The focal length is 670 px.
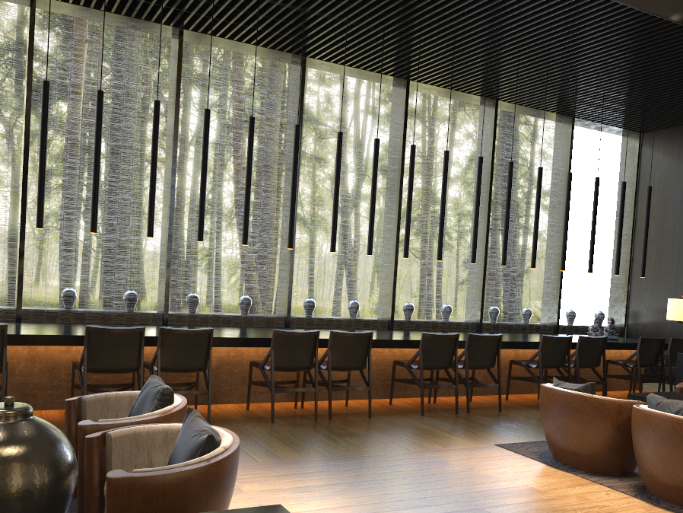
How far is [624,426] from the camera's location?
15.7ft

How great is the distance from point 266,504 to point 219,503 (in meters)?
1.22

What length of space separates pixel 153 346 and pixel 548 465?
3439mm

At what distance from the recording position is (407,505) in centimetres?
393

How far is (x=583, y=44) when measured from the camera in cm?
732

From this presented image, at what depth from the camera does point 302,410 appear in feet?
21.3

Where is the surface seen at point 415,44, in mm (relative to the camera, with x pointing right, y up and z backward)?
(823, 2348, -7677)

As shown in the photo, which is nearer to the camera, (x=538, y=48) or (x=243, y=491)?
(x=243, y=491)

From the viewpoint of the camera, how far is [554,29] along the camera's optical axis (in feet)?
22.9

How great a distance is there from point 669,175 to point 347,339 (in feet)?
22.6

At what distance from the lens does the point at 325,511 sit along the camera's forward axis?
147 inches

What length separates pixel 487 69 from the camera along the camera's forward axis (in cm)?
811

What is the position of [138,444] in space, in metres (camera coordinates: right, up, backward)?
(-0.95, -0.87, -3.07)

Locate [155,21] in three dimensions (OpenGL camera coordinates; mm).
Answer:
(-2006, 2521, -7399)

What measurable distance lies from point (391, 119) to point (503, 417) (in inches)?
163

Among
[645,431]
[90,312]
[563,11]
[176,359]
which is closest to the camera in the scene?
[645,431]

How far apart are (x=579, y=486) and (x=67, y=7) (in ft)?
21.7

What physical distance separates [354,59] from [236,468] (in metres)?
6.39

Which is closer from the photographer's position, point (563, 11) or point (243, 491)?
point (243, 491)

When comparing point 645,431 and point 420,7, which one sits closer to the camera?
point 645,431

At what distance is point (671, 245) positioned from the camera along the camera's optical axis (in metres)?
10.4

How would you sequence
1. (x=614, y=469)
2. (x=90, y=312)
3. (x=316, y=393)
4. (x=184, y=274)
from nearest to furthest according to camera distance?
(x=614, y=469), (x=316, y=393), (x=90, y=312), (x=184, y=274)

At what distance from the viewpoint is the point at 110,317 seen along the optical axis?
7256 millimetres
